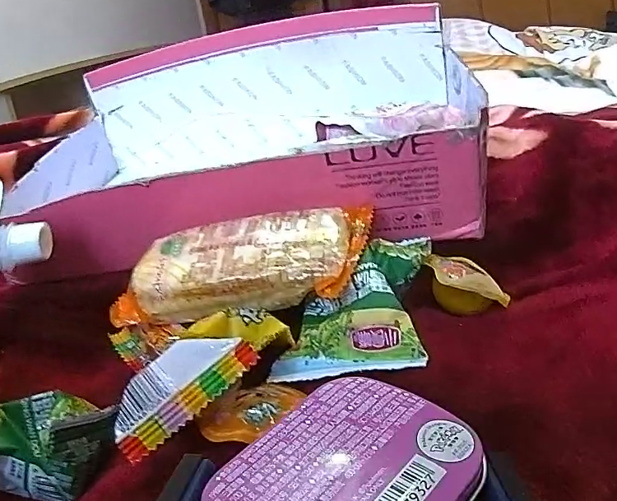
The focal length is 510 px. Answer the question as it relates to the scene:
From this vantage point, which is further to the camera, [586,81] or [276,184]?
[586,81]

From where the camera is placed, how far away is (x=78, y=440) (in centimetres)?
14.9

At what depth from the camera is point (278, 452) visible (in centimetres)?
10.2

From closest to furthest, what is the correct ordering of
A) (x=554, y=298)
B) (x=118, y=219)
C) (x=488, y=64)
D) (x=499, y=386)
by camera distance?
(x=499, y=386), (x=554, y=298), (x=118, y=219), (x=488, y=64)

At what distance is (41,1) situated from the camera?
1857 millimetres

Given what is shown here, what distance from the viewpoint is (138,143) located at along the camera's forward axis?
39.5cm

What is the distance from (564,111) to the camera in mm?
432

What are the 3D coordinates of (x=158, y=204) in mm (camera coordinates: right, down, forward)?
(-69, -22, 225)

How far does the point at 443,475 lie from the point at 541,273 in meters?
0.14

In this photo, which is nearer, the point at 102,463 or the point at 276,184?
the point at 102,463

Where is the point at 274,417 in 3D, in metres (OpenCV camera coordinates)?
(-0.011, 0.051, 0.150)

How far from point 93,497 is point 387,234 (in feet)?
0.52

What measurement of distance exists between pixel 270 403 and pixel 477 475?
0.08 metres

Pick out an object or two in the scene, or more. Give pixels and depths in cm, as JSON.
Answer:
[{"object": "rainbow-edged sachet", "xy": [183, 396], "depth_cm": 14.9}, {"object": "pink box", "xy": [265, 191], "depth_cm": 21.4}, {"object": "little yellow jelly cup", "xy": [462, 299], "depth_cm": 18.0}, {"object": "long orange-wrapped cracker pack", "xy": [248, 273], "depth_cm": 18.4}]

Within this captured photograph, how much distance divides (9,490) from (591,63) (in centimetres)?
85.7

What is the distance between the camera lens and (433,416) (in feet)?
0.34

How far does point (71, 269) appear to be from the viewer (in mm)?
260

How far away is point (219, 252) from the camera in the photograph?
196 millimetres
